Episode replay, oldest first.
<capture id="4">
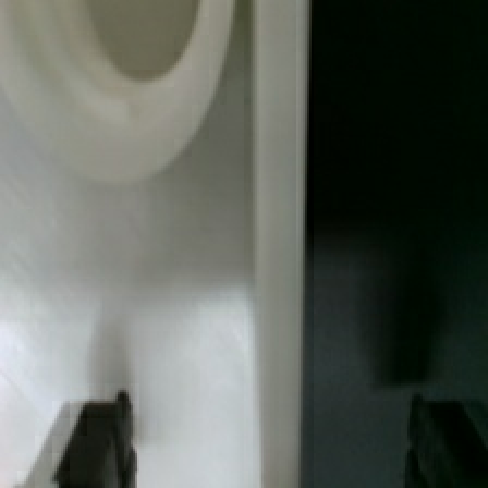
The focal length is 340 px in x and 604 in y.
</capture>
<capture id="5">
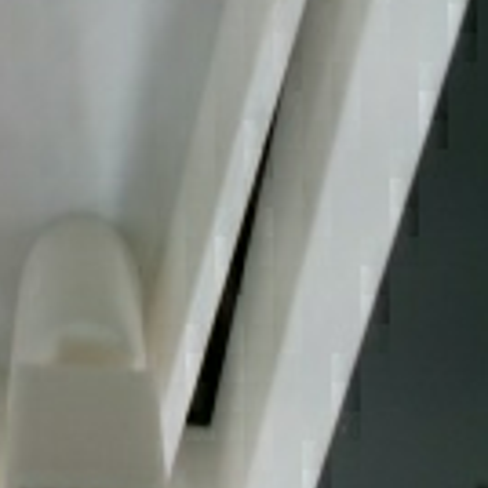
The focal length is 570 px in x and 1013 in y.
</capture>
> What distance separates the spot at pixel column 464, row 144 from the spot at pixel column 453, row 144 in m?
0.004 m.
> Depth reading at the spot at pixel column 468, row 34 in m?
0.173 m.
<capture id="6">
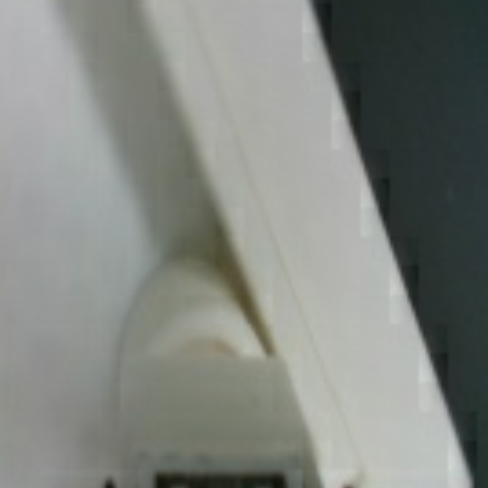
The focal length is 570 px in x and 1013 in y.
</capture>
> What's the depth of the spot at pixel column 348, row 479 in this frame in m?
0.132 m.
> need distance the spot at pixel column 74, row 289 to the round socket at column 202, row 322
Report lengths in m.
0.032 m.
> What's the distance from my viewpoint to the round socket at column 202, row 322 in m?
0.129 m.
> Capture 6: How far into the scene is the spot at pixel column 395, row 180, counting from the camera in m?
0.158 m.
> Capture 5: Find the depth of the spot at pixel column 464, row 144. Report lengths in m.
0.189 m.
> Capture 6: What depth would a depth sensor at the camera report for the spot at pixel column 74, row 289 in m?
0.135 m.
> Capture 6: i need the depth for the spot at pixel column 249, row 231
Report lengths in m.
0.119 m.
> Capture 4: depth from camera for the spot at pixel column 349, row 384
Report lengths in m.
0.103 m.
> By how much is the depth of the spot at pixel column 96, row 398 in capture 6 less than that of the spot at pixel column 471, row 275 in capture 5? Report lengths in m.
0.075 m.
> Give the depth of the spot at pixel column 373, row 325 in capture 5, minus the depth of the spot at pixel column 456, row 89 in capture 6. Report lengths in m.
0.056 m.
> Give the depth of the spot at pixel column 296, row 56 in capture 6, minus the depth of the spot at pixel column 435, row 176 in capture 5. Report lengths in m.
-0.075 m.
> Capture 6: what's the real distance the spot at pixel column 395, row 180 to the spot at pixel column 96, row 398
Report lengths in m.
0.084 m.
